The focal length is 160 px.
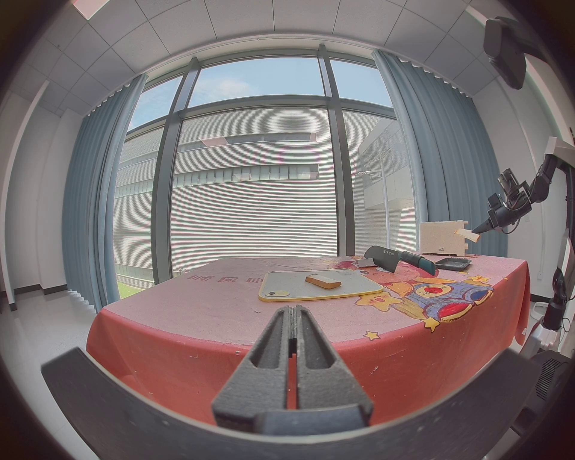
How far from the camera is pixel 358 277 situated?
0.37 meters

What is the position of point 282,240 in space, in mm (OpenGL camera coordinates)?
(-34, -72, -1138)

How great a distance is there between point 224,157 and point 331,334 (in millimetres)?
1347

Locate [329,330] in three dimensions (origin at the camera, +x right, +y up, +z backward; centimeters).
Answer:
(5.3, -12.5, -17.2)

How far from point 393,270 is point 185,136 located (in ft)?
5.86

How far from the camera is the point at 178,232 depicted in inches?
46.15

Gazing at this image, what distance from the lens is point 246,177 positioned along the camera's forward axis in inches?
44.99

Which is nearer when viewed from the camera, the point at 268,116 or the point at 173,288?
the point at 173,288

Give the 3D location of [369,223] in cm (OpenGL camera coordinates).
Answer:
(61.0, 4.9, -108.0)

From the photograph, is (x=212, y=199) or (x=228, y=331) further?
(x=212, y=199)

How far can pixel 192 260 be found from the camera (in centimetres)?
116.6

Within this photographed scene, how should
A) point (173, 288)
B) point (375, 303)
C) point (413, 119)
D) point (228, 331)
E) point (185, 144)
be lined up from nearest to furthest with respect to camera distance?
1. point (228, 331)
2. point (375, 303)
3. point (173, 288)
4. point (413, 119)
5. point (185, 144)

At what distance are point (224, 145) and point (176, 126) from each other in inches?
23.86

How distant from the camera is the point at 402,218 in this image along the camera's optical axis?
1.07 meters

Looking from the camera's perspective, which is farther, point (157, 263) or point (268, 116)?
point (268, 116)

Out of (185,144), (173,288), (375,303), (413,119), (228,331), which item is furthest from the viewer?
(185,144)

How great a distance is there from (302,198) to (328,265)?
67.4 centimetres

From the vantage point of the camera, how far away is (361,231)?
1081mm

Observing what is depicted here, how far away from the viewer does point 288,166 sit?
3.723 feet

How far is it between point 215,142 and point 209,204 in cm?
53.9

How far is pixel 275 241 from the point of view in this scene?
44.85 inches

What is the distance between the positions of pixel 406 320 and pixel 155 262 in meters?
1.50

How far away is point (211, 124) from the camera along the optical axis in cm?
115.8
